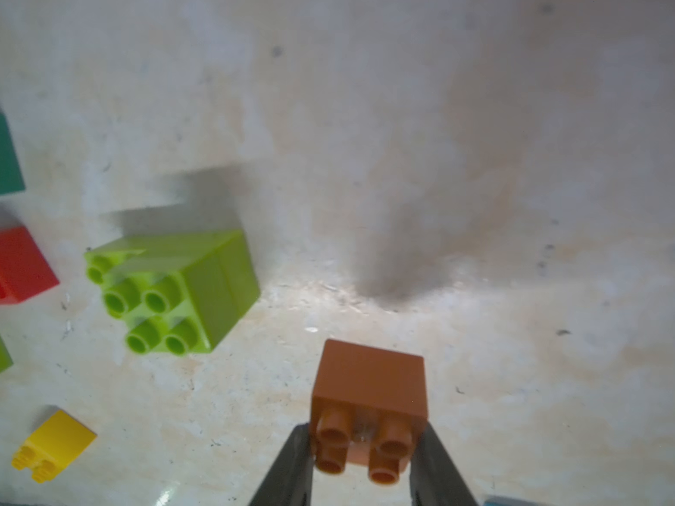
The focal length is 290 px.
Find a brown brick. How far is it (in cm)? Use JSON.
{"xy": [369, 382], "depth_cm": 8.4}
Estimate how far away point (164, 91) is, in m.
0.103
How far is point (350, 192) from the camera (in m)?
0.108
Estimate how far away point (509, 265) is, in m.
0.111
